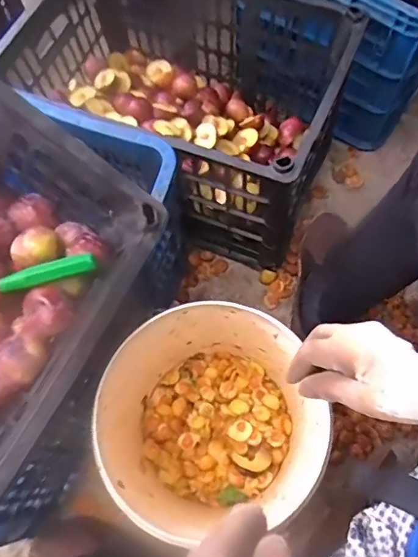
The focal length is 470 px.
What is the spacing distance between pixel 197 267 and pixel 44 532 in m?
0.475

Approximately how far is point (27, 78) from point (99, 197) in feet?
1.235

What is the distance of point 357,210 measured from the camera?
0.922 m

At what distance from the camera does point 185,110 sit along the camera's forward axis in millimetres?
814

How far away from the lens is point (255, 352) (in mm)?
725

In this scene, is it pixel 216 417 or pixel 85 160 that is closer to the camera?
pixel 85 160

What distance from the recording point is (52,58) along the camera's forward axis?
2.627 feet

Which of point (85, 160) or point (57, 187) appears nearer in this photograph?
point (85, 160)

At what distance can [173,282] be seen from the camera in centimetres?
83.3

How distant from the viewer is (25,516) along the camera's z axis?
23.38 inches

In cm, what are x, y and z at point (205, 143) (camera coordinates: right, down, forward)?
(-0.5, -22.3, 78.1)

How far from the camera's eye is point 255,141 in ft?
2.734

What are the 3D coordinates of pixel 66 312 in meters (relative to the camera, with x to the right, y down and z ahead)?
(-0.153, 0.036, 0.510)

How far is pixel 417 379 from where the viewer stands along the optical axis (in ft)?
1.219

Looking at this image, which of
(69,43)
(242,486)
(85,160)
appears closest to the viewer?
(85,160)

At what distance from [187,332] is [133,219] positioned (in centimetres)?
32.0

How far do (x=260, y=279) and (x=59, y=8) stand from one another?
0.561 metres

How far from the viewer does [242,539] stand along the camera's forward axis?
269mm

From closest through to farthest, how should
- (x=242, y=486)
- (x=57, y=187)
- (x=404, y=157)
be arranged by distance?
(x=57, y=187), (x=242, y=486), (x=404, y=157)

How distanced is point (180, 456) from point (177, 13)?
0.739 metres

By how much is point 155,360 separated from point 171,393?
0.059m

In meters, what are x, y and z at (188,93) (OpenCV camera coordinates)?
(-0.037, -0.335, 0.859)

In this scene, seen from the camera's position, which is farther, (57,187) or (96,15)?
(96,15)
